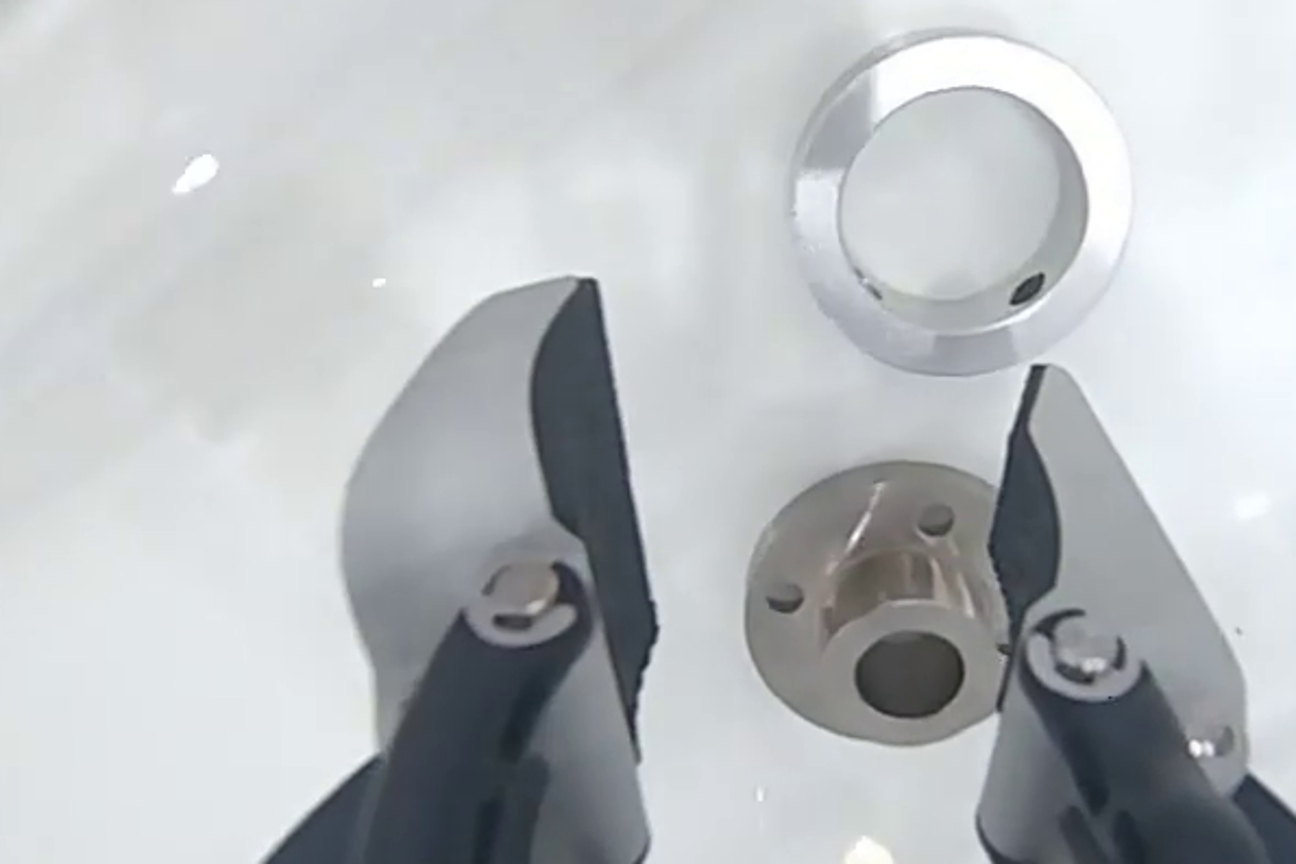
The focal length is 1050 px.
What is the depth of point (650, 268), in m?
0.168
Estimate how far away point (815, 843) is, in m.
0.216
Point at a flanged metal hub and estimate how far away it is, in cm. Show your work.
Location: (878, 634)
Edge pixels: (860, 465), (885, 745)
Apparent size = sqrt((885 - 860)^2 + (745 - 465)^2) = 281 px
True size: about 4.7 cm
Distance from the camera = focal length * true size / apparent size = 1050 * 4.7 / 281 = 17.6 cm
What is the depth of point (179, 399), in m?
0.175
